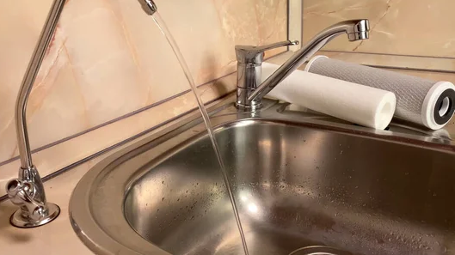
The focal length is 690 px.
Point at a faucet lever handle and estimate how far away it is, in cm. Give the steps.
Location: (258, 51)
Endpoints: (236, 57), (298, 41)
Apparent size = √((298 - 236)² + (57 - 41)²) = 64 px
Physical size ≈ 9.4 cm
Distance from the camera = focal length × physical size / apparent size = 690 × 9.4 / 64 = 101.3 cm
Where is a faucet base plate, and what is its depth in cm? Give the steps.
Location: (33, 223)
Endpoints: (10, 222), (60, 211)
Apparent size = √((60 - 10)² + (222 - 211)²) = 51 px
Physical size ≈ 5.6 cm
Distance from the camera = focal length × physical size / apparent size = 690 × 5.6 / 51 = 75.8 cm
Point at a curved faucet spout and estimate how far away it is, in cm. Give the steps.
Location: (310, 50)
Endpoints: (247, 98), (365, 19)
Apparent size = √((365 - 247)² + (98 - 19)²) = 142 px
Physical size ≈ 19.0 cm
Distance from the camera = focal length × physical size / apparent size = 690 × 19.0 / 142 = 92.3 cm
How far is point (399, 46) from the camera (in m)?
1.243
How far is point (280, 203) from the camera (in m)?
0.986
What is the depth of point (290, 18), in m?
1.316
